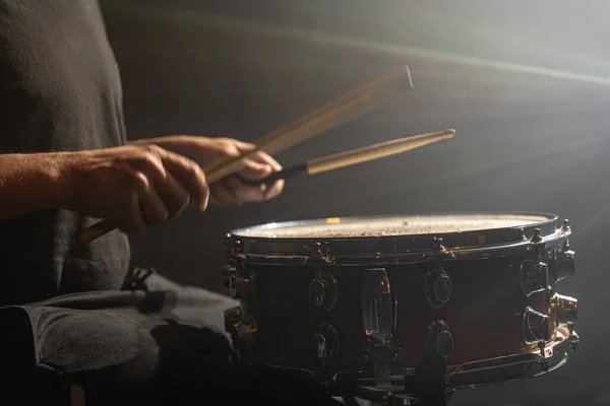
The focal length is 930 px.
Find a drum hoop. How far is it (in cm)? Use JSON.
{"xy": [394, 243], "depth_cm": 98.5}
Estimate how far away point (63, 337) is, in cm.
97.5
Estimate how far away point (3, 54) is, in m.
1.08
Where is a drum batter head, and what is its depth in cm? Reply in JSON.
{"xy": [391, 234], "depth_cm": 100.6}
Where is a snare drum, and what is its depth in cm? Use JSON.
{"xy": [406, 295], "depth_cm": 99.3}
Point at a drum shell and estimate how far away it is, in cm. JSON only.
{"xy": [465, 312], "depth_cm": 99.9}
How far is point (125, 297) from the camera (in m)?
1.15
